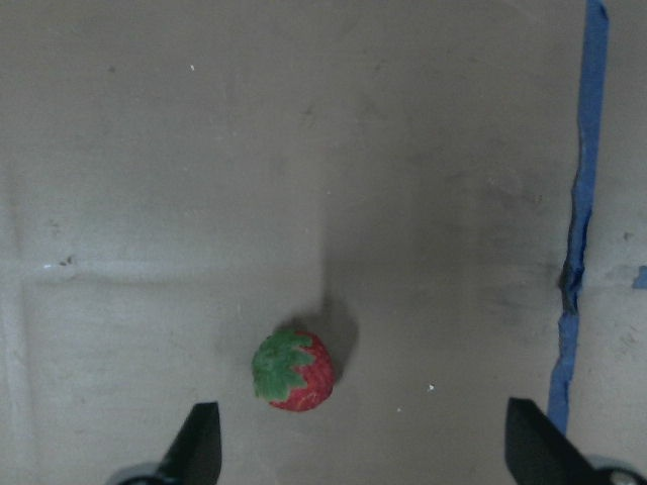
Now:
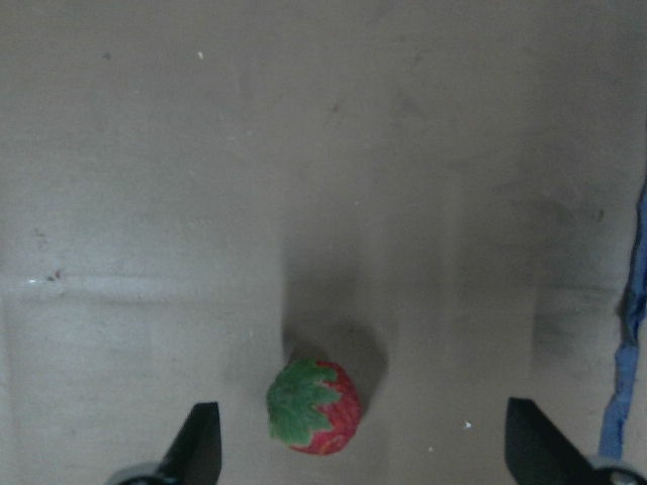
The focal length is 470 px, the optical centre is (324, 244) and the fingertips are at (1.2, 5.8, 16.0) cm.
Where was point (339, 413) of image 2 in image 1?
[313, 373]
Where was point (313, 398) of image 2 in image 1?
[291, 361]
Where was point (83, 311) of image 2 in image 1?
[91, 292]
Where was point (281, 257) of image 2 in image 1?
[264, 241]
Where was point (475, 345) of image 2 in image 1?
[435, 315]
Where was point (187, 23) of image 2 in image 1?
[180, 41]
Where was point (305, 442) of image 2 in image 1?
[283, 397]
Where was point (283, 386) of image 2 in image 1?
[265, 351]
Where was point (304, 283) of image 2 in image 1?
[284, 263]
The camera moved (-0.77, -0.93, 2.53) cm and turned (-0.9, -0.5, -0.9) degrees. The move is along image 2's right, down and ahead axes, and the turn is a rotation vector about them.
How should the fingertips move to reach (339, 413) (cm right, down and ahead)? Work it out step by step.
Same point in image 1: (313, 373)
Lens distortion: small
With the camera's turn undone = (313, 373) rotated by (0.9, 0.5, 0.9) degrees = (315, 365)
Disparity in y = 365 - 413 = -48 px
Pixels from centre = 365 - 244 = 121 px
Depth = (focal length * move down - pixels from centre * move ahead) / disparity = (470 * (-0.93) - 121 * 2.53) / (-48) = (-437.1 - 306.13) / (-48) = -743.23 / (-48) = 15.5 cm
Right of the camera = (x - centre x) * depth / focal length = (339 - 324) * 15.5 / 470 = 0.5 cm
Down from the camera = (y - centre y) * depth / focal length = (413 - 244) * 15.5 / 470 = 5.6 cm
Offset = (right, down, depth) - fingertips = (0.5, 5.6, 15.5) - (1.2, 5.8, 16.0) = (-0.7, -0.2, -0.5) cm
Is that point where the fingertips would close? yes
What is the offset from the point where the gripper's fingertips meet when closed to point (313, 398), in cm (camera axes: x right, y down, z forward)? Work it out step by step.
Same point in image 1: (291, 361)
Lens distortion: small
With the camera's turn undone = (291, 361) rotated by (0.9, 0.5, 0.9) degrees = (293, 353)
Disparity in y = 353 - 398 = -45 px
Pixels from centre = 353 - 244 = 109 px
Depth = (focal length * move down - pixels from centre * move ahead) / disparity = (470 * (-0.93) - 109 * 2.53) / (-45) = (-437.1 - 275.77) / (-45) = -712.87 / (-45) = 15.8 cm
Right of the camera = (x - centre x) * depth / focal length = (313 - 324) * 15.8 / 470 = -0.4 cm
Down from the camera = (y - centre y) * depth / focal length = (398 - 244) * 15.8 / 470 = 5.2 cm
Offset = (right, down, depth) - fingertips = (-0.4, 5.2, 15.8) - (1.2, 5.8, 16.0) = (-1.6, -0.6, -0.2) cm
Is that point where the fingertips would close? yes
